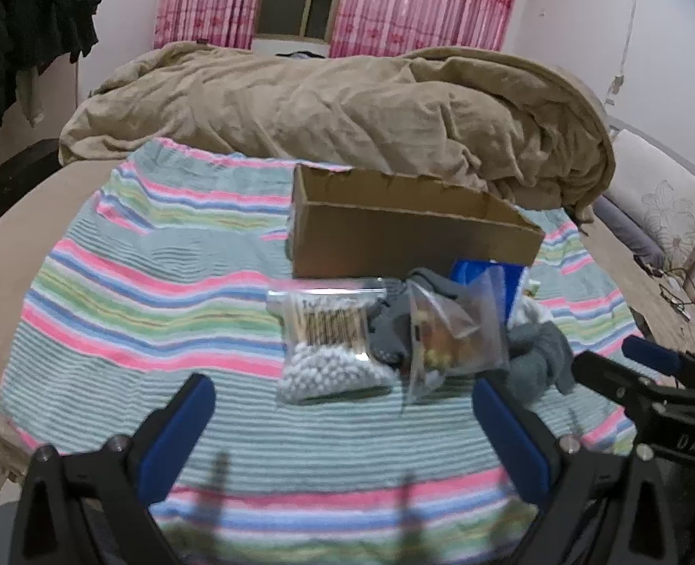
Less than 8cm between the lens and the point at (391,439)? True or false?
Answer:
False
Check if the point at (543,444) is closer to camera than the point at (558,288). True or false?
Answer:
True
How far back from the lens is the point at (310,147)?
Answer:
47.9cm
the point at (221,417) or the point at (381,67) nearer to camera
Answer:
The point at (221,417)
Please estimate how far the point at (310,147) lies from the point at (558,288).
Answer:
43.8cm
